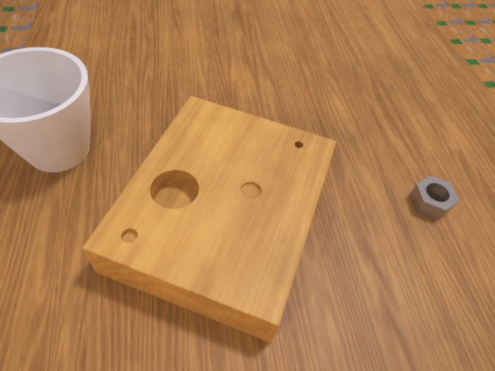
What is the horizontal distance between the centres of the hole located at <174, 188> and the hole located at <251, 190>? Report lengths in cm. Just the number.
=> 6
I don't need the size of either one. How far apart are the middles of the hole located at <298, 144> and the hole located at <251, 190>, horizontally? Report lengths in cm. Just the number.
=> 6
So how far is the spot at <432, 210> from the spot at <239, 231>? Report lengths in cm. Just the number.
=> 17
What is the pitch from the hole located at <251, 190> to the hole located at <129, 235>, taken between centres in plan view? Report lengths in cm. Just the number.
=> 9
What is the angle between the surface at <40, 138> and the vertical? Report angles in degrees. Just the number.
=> 12
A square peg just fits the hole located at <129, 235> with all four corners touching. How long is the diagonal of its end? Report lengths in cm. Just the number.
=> 1
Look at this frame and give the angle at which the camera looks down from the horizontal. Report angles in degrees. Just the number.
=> 53
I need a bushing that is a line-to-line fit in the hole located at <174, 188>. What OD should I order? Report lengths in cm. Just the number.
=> 4
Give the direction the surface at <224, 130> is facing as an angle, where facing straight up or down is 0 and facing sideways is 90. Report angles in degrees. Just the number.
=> 0
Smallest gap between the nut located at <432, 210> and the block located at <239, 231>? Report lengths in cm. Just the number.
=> 8
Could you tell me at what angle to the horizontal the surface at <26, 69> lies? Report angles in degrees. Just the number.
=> 79
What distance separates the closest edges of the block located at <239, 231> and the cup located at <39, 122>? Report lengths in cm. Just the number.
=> 6
